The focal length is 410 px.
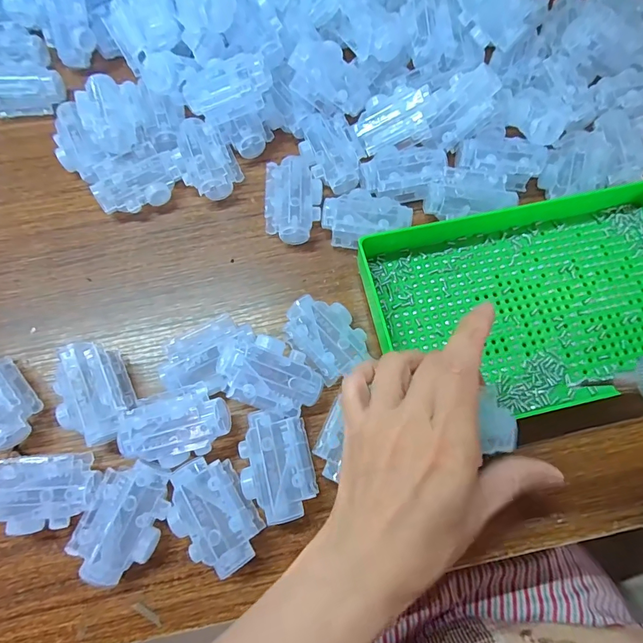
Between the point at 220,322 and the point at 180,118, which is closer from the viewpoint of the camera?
the point at 220,322

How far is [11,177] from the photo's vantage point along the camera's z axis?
1.164 ft

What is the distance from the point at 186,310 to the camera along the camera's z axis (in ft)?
1.046

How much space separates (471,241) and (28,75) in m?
0.402

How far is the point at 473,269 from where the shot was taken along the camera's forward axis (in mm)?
320

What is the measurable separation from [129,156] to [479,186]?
0.282 metres

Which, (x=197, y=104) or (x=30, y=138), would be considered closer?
(x=197, y=104)

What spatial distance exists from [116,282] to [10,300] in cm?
8.0

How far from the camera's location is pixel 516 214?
329mm

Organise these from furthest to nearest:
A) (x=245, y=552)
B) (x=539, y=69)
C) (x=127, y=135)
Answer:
(x=539, y=69) → (x=127, y=135) → (x=245, y=552)

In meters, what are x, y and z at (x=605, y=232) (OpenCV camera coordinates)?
(0.228, -0.071, 0.330)

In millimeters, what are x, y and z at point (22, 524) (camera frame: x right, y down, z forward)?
(-184, 125, 254)

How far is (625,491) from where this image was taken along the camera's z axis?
0.280m

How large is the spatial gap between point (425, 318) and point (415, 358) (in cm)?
8.3

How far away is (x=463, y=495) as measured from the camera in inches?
7.63

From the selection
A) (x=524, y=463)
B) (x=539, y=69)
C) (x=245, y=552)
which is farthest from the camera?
(x=539, y=69)

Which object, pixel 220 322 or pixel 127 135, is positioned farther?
pixel 127 135

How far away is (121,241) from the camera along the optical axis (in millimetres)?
338

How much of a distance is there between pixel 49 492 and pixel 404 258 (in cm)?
28.7

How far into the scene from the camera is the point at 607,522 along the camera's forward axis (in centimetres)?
27.3

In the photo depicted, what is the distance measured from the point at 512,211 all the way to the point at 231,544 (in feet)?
1.026

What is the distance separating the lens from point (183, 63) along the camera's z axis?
339 millimetres

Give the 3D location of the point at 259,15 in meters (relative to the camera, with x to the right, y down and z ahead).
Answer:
(-0.051, -0.249, 0.336)
